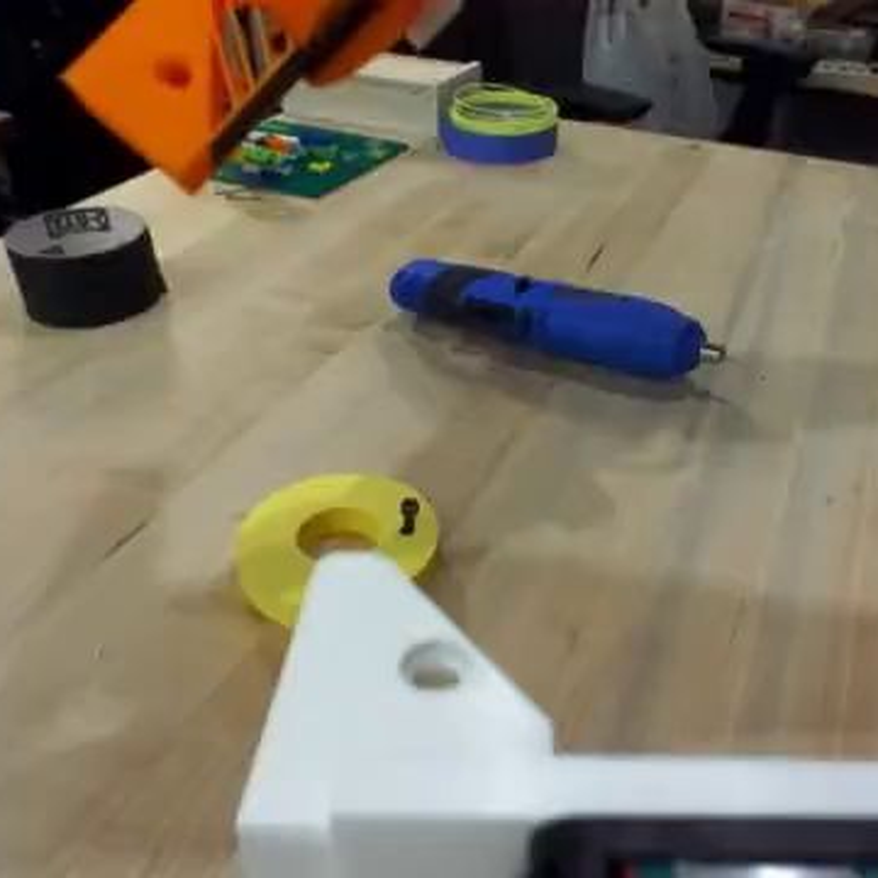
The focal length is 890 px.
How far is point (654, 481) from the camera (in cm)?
46.4
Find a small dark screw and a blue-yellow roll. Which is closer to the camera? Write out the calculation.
Small dark screw: at (410, 515), depth ≈ 39.8 cm
Blue-yellow roll: at (493, 113), depth ≈ 87.2 cm
Comparison: 39.8 < 87.2
Answer: small dark screw
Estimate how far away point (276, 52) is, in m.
0.240
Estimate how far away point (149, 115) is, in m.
0.231
